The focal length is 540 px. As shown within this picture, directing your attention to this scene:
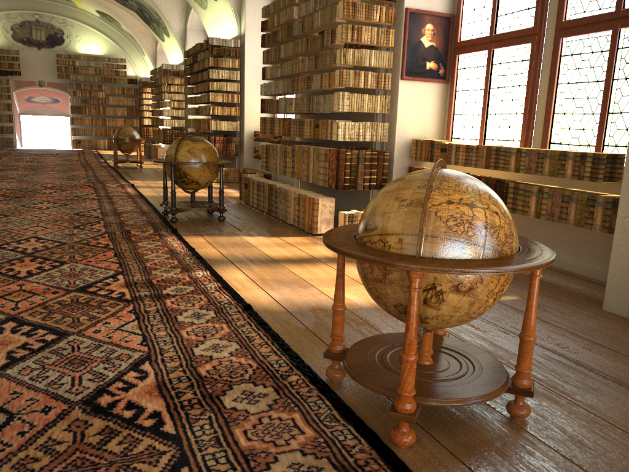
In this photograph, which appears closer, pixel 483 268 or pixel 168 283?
pixel 483 268

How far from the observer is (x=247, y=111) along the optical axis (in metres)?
15.2

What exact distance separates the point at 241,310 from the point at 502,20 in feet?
18.0

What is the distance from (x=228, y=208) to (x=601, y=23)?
22.4 ft

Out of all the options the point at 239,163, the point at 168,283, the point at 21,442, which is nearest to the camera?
the point at 21,442

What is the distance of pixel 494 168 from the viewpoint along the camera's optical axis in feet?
22.2

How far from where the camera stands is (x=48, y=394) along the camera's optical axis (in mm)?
3141

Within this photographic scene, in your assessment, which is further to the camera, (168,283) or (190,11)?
(190,11)

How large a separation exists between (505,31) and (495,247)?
5657 mm

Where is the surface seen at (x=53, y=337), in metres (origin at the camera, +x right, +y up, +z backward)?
(-1.91, -0.66, -3.98)

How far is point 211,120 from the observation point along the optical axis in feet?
49.8

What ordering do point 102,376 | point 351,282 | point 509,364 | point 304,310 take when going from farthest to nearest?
point 351,282
point 304,310
point 509,364
point 102,376

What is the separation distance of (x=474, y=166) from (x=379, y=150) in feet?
6.44

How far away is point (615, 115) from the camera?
5.91 m

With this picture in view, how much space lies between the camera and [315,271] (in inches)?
243

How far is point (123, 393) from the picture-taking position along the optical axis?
10.5 feet

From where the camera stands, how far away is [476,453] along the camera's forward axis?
2.76m

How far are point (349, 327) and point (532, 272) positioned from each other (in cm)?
184

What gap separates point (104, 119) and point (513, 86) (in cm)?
2652

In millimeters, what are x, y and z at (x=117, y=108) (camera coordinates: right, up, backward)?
(-10672, 7477, -29432)

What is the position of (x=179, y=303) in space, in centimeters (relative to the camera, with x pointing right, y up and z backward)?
(-119, -50, -481)

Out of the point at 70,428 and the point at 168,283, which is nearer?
the point at 70,428

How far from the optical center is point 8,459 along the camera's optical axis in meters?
2.54
